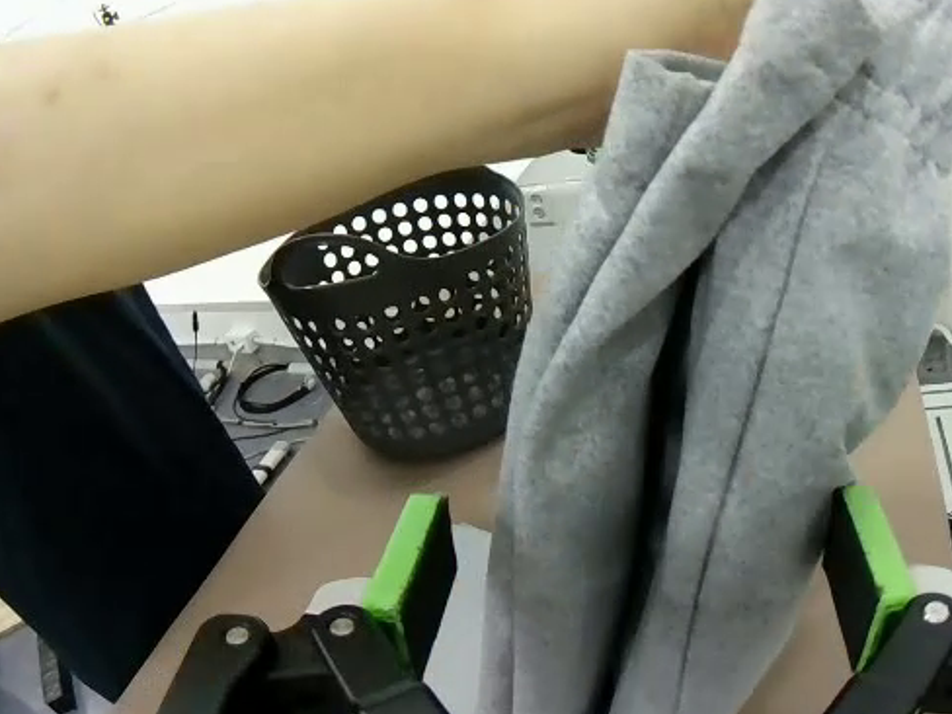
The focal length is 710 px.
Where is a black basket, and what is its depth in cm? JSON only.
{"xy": [404, 297], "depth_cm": 52.7}
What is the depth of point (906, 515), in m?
0.440
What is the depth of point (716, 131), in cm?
10.4
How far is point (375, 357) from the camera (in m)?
0.550
